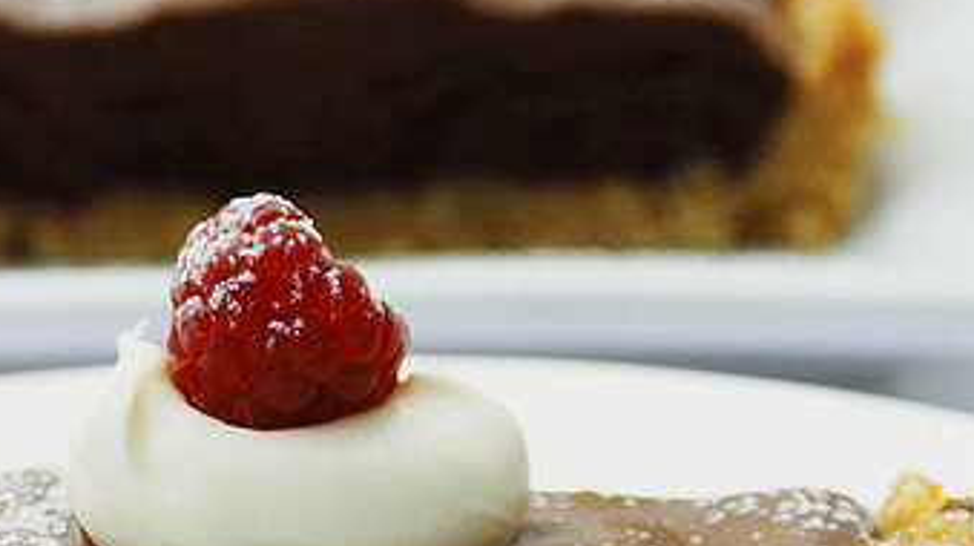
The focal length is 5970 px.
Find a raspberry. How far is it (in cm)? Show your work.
Location: (277, 323)
Edge pixels: (185, 245), (374, 406)
Apparent size = √((374 − 185)² + (406 − 245)²) = 248 px
Real size ≈ 2.1 cm
Distance = focal length × real size / apparent size = 5970 × 2.1 / 248 = 50.6 cm
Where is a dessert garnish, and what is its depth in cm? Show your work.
Location: (291, 423)
Edge pixels: (116, 372), (524, 501)
Apparent size = √((524 − 116)² + (501 − 372)²) = 428 px
Real size ≈ 3.7 cm
Distance = focal length × real size / apparent size = 5970 × 3.7 / 428 = 51.6 cm
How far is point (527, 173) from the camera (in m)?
0.665
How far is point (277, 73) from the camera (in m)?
0.656
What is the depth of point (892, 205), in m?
0.650
